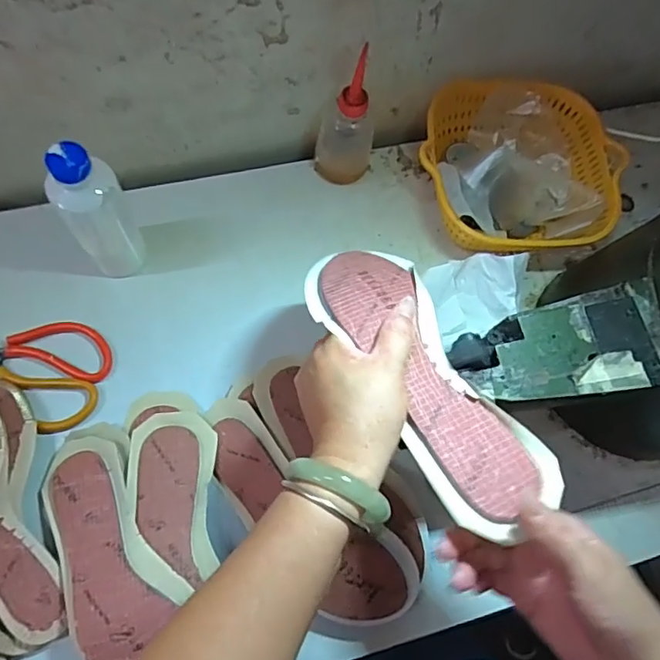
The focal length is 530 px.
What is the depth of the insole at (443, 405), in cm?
37.2
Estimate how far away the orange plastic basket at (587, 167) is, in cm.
58.2
